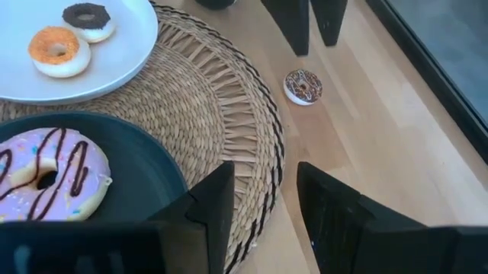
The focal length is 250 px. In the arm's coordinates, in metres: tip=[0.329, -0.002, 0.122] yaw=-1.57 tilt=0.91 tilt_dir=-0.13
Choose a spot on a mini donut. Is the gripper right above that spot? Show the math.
Mini donut: pixel (303, 86)
Spot straight below the gripper: (231, 231)
Offset right in the image ≈ 0.081 m
Offset up in the image ≈ 0.170 m
Image right, in the arm's axes = (cos(yaw), sin(yaw)) = (cos(-1.57), sin(-1.57)) = (0.001, -1.000)
Image up, in the arm's axes = (-sin(yaw), cos(yaw)) = (1.000, 0.001)
Move = offset right × image right + offset up × image up = 0.081 × (0.001, -1.000) + 0.170 × (1.000, 0.001) = (0.170, -0.081) m
New position = tip + move = (0.329, -0.002) + (0.170, -0.081) = (0.499, -0.083) m
Distance to move = √(0.170² + (-0.081)²) = 0.188 m
Lined up (within 0.02 m)? 0.188 ≥ 0.02, so no
